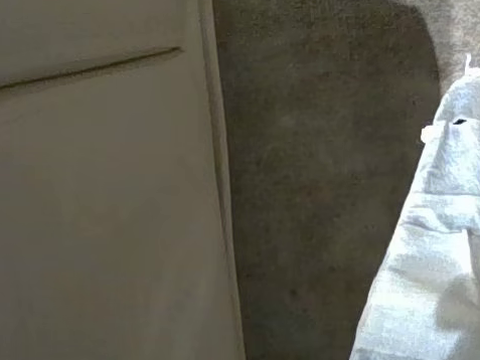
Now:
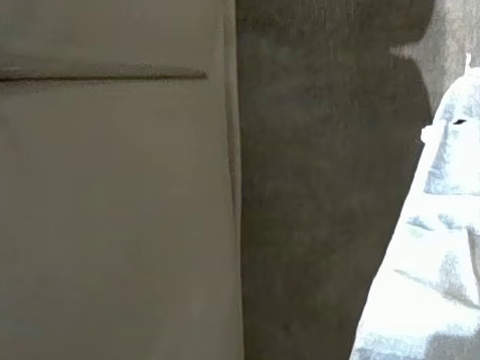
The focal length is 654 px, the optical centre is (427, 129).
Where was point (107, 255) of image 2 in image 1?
[54, 298]
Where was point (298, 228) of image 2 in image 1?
[300, 191]
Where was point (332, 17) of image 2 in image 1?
out of view
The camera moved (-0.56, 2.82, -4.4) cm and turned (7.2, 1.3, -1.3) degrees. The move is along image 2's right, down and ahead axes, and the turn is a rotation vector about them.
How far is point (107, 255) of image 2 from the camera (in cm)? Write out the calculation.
Same point in image 1: (54, 298)
Lens distortion: small
Corrected for the turn = (54, 298) rotated by (-7.2, -1.3, 1.3) degrees = (13, 383)
Disparity in y = 383 - 255 = 128 px
Pixels from centre = 383 - 129 = 254 px
Depth = (focal length × move down - pixels from centre × move ahead) / disparity = (654 × 2.82 - 254 × (-4.4)) / 128 = (1844.28 - (-1117.6)) / 128 = 2961.88 / 128 = 23.1 cm
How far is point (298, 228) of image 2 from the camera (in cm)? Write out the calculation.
Same point in image 1: (300, 191)
Lens distortion: small
Corrected for the turn = (300, 191) rotated by (-7.2, -1.3, 1.3) degrees = (279, 273)
Disparity in y = 273 - 228 = 45 px
Pixels from centre = 273 - 129 = 144 px
Depth = (focal length × move down - pixels from centre × move ahead) / disparity = (654 × 2.82 - 144 × (-4.4)) / 45 = (1844.28 - (-633.6)) / 45 = 2477.88 / 45 = 55.1 cm
